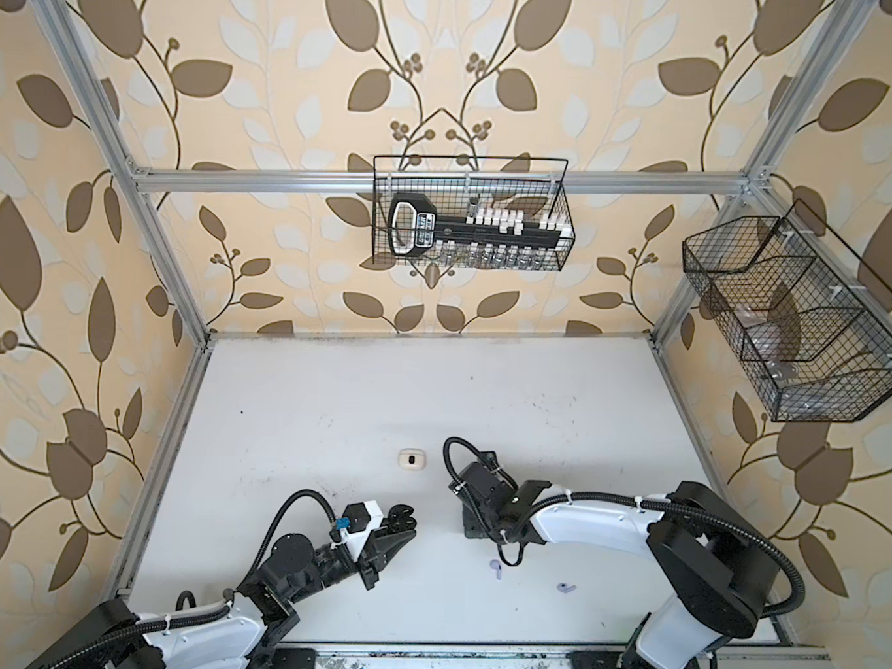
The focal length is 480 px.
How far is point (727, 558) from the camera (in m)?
0.476
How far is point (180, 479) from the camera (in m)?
1.006
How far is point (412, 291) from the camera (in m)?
1.158
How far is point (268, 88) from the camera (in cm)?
82.6
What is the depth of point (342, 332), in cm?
125.4
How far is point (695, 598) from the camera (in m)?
0.468
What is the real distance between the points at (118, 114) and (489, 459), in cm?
90.1
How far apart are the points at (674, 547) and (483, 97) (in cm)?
75.4
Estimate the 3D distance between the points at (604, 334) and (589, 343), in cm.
6.0
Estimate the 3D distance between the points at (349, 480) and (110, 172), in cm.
74.5
